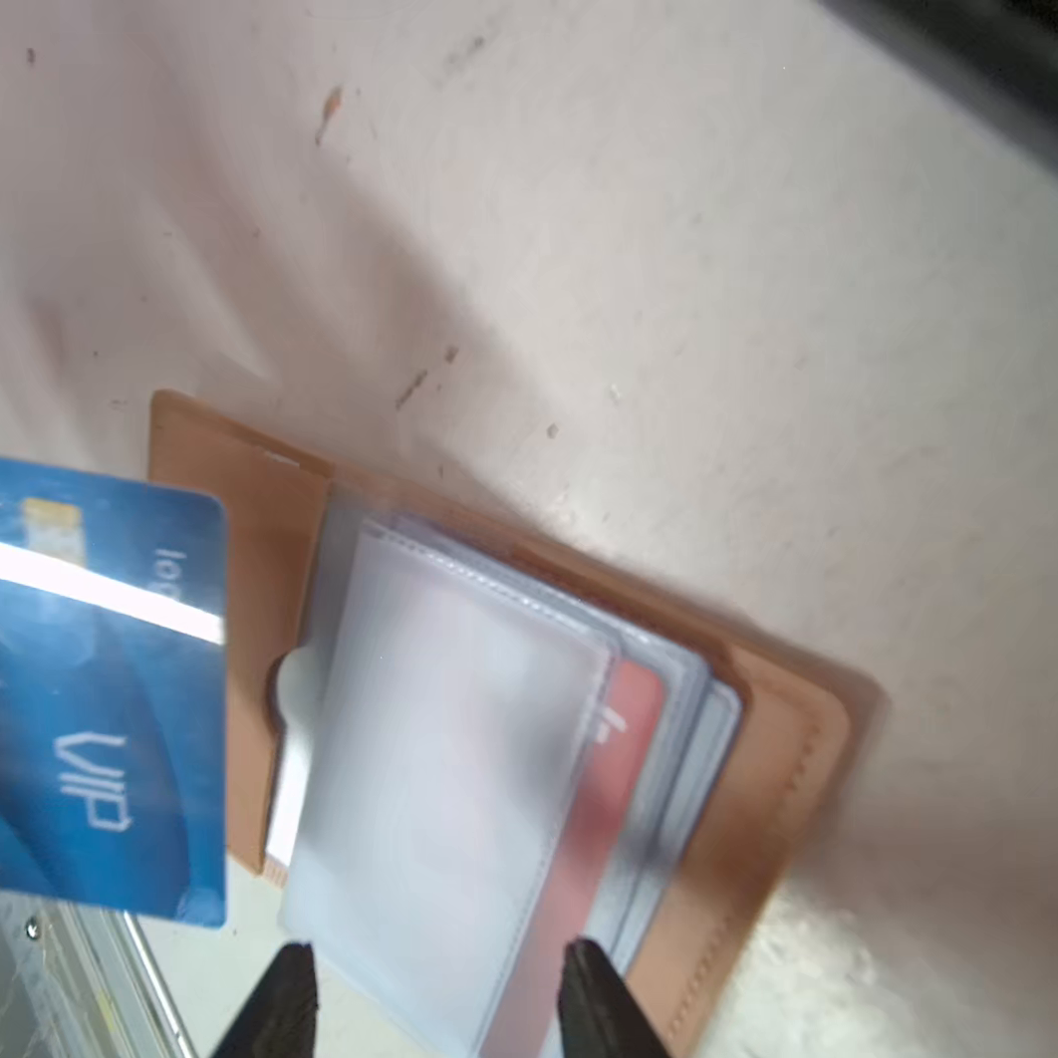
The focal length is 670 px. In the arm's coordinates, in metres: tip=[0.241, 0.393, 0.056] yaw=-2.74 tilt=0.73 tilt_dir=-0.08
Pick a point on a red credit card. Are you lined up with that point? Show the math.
Red credit card: pixel (637, 694)
Where the gripper would land if it went straight down: (533, 883)
Error right in the picture ~ 0.017 m
Error up in the picture ~ 0.035 m
Picture right, in the arm's axes = (cos(yaw), sin(yaw)) = (cos(-2.74), sin(-2.74)) = (-0.920, -0.391)
Picture up, in the arm's axes = (-sin(yaw), cos(yaw)) = (0.391, -0.920)
Move = error right * picture right + error up * picture up = 0.017 * (-0.920, -0.391) + 0.035 * (0.391, -0.920) = (-0.002, -0.039) m
New position = tip + move = (0.241, 0.393) + (-0.002, -0.039) = (0.239, 0.354) m
Length of the move = sqrt((-0.002)**2 + (-0.039)**2) = 0.039 m
Lined up (within 0.02 m)? 0.039 >= 0.02, so no
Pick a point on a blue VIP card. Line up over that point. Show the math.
Blue VIP card: pixel (72, 570)
Where the gripper would land if it went straight down: (533, 883)
Error right in the picture ~ -0.053 m
Error up in the picture ~ 0.053 m
Picture right, in the arm's axes = (cos(yaw), sin(yaw)) = (cos(-2.74), sin(-2.74)) = (-0.920, -0.391)
Picture up, in the arm's axes = (-sin(yaw), cos(yaw)) = (0.391, -0.920)
Move = error right * picture right + error up * picture up = -0.053 * (-0.920, -0.391) + 0.053 * (0.391, -0.920) = (0.069, -0.028) m
New position = tip + move = (0.241, 0.393) + (0.069, -0.028) = (0.310, 0.365) m
Length of the move = sqrt(0.069**2 + (-0.028)**2) = 0.074 m
Lined up to begin with (within 0.02 m)? 0.074 >= 0.02, so no
